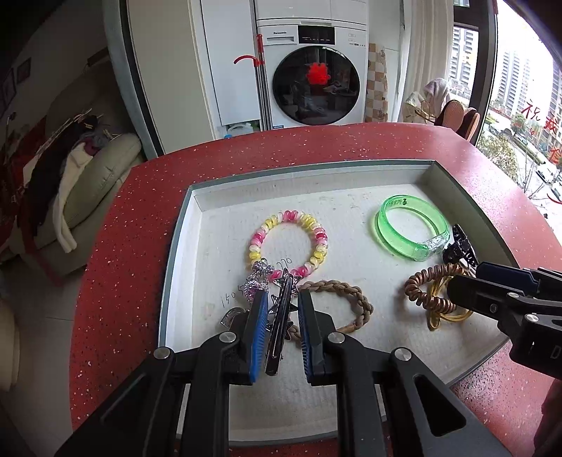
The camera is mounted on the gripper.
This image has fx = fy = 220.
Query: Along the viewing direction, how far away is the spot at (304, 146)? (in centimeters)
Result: About 31.0 cm from the camera.
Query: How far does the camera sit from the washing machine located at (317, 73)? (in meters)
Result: The washing machine located at (317, 73) sits about 0.897 m away.
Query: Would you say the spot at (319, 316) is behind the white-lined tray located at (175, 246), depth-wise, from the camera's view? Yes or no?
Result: No
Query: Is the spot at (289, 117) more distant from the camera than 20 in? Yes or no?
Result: Yes
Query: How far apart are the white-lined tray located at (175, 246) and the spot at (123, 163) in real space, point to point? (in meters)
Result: That's roughly 0.781 m.
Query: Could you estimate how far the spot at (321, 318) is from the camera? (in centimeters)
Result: Close to 9.5 cm.
